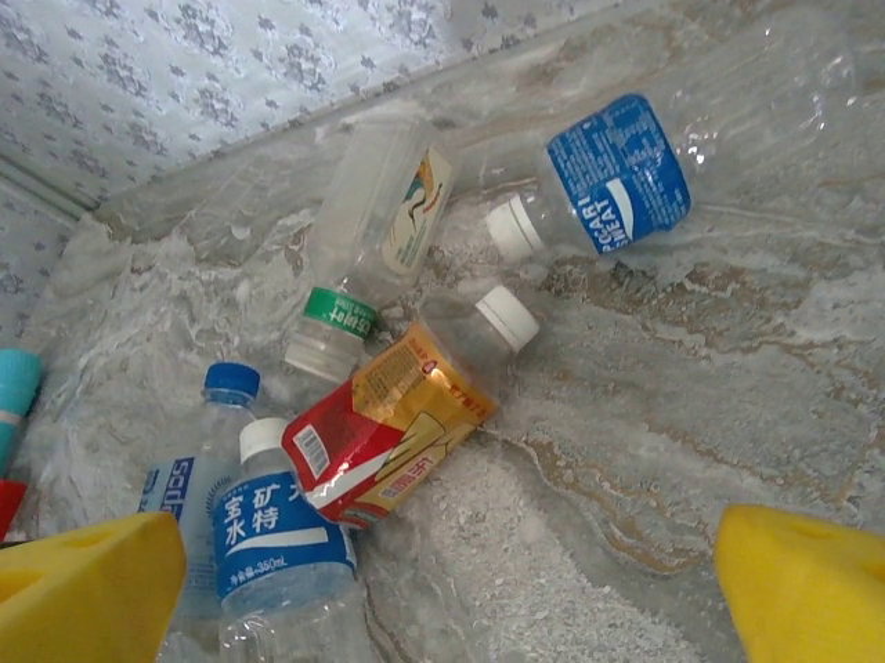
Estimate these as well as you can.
- From the camera's view, the Pocari bottle seen at (609, 180) is not on which side of the green-capped bottle seen at (360, 263): left or right?
- Left
- If a scanner moves across this frame right to left, which of the green-capped bottle seen at (360, 263) or the Pocari bottle seen at (609, 180) gets scanned earlier?
- The Pocari bottle
